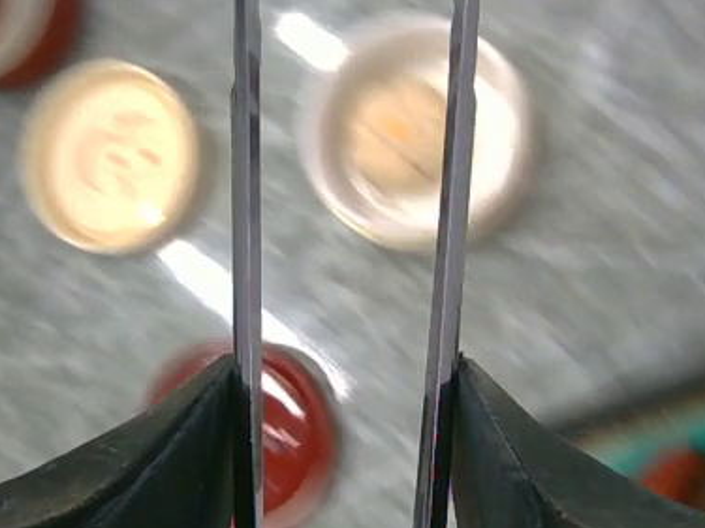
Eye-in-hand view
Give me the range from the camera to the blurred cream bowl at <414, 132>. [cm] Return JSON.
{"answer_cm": 38}

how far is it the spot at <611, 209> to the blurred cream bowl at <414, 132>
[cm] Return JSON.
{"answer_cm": 11}

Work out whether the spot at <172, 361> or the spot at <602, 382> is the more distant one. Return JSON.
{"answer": "spot at <172, 361>"}

